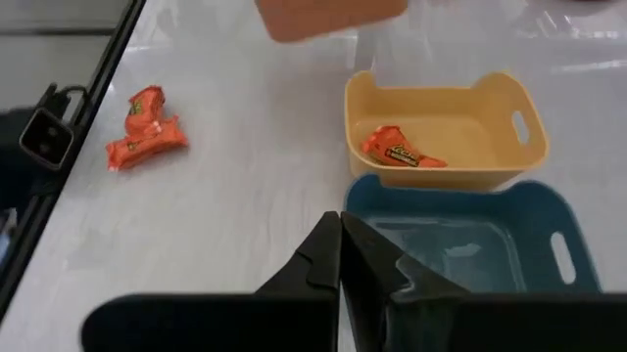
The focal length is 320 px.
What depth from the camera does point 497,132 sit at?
11.68 inches

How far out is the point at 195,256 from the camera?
265mm

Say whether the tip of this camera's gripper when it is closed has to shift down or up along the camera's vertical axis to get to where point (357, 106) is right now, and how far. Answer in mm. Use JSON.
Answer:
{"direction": "up", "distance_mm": 85}

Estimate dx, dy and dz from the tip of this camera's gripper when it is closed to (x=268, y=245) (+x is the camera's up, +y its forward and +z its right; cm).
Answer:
(-4.1, 16.0, -4.7)

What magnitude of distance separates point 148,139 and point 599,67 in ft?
1.629

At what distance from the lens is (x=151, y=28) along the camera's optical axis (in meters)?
0.416

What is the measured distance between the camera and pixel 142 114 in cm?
30.5

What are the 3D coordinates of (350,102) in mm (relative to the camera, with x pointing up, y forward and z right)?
(66, 285, 34)

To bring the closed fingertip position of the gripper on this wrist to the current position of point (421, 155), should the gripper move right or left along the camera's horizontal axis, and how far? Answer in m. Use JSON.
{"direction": "right", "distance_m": 0.086}

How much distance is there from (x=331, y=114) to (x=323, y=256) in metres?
0.278

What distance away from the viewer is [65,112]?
13.46 inches

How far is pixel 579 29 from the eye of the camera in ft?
1.303

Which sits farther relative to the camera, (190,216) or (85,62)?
(85,62)

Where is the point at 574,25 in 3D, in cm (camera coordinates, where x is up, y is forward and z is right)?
(19.1, 40.2, 33.3)

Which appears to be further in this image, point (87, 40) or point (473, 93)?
point (87, 40)

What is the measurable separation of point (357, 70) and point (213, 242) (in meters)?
0.245

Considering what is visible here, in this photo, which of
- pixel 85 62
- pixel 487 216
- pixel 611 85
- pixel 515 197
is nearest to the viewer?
pixel 515 197

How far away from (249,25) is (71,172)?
26.8 centimetres

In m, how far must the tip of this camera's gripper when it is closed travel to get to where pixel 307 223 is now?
0.171

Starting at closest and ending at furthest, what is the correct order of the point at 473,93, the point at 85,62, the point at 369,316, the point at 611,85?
the point at 369,316 < the point at 473,93 < the point at 611,85 < the point at 85,62

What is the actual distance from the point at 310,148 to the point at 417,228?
0.413ft

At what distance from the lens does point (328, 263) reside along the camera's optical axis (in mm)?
70

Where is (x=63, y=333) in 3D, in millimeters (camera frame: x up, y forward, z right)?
(-119, 238, -188)

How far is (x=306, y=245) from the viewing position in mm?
79

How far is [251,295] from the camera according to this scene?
3.6 centimetres

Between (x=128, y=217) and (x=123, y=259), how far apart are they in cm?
3.8

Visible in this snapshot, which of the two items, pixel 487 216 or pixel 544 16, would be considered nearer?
pixel 487 216
